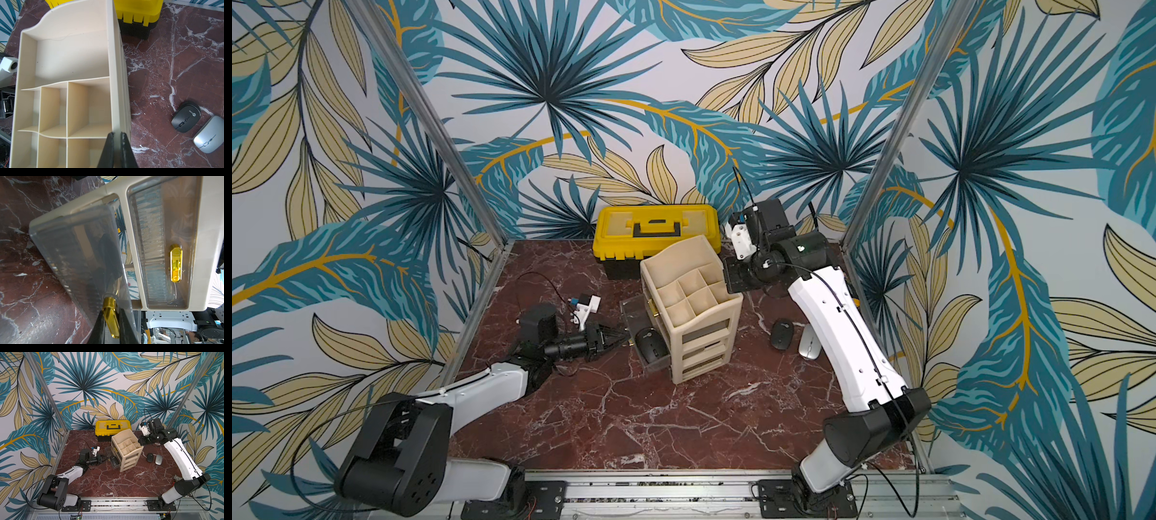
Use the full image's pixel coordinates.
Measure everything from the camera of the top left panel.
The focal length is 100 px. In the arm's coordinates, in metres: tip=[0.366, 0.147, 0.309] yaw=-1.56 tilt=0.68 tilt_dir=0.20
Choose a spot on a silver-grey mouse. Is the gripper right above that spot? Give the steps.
Silver-grey mouse: pixel (210, 134)
Spot straight below the gripper: (128, 110)
Gap right in the picture ~ 0.243 m
Gap up in the picture ~ -0.057 m
Picture right, in the arm's axes = (cos(yaw), sin(yaw)) = (cos(-1.56), sin(-1.56)) = (0.011, -1.000)
Picture up, in the arm's axes = (-sin(yaw), cos(yaw)) = (1.000, 0.011)
Move = gap right * picture right + gap up * picture up = 0.243 * (0.011, -1.000) + (-0.057) * (1.000, 0.011) = (-0.054, -0.244) m
Target = tip + move = (0.366, 0.147) + (-0.054, -0.244) = (0.312, -0.097) m
Length of the move = sqrt((-0.054)**2 + (-0.244)**2) = 0.250 m
Lined up (within 0.02 m)? 0.250 >= 0.02, so no
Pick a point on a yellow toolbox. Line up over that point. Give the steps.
Yellow toolbox: pixel (131, 2)
Spot straight below the gripper: (128, 110)
Gap right in the picture ~ 0.017 m
Gap up in the picture ~ 0.246 m
Picture right, in the arm's axes = (cos(yaw), sin(yaw)) = (cos(-1.56), sin(-1.56)) = (0.011, -1.000)
Picture up, in the arm's axes = (-sin(yaw), cos(yaw)) = (1.000, 0.011)
Move = gap right * picture right + gap up * picture up = 0.017 * (0.011, -1.000) + 0.246 * (1.000, 0.011) = (0.246, -0.014) m
Target = tip + move = (0.366, 0.147) + (0.246, -0.014) = (0.612, 0.133) m
Length of the move = sqrt(0.246**2 + (-0.014)**2) = 0.246 m
Lined up to begin with (within 0.02 m)? 0.246 >= 0.02, so no
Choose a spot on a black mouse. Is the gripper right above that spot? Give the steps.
Black mouse: pixel (186, 116)
Spot straight below the gripper: (128, 110)
Gap right in the picture ~ 0.178 m
Gap up in the picture ~ -0.011 m
Picture right, in the arm's axes = (cos(yaw), sin(yaw)) = (cos(-1.56), sin(-1.56)) = (0.011, -1.000)
Picture up, in the arm's axes = (-sin(yaw), cos(yaw)) = (1.000, 0.011)
Move = gap right * picture right + gap up * picture up = 0.178 * (0.011, -1.000) + (-0.011) * (1.000, 0.011) = (-0.009, -0.178) m
Target = tip + move = (0.366, 0.147) + (-0.009, -0.178) = (0.357, -0.031) m
Length of the move = sqrt((-0.009)**2 + (-0.178)**2) = 0.178 m
Lined up (within 0.02 m)? 0.178 >= 0.02, so no
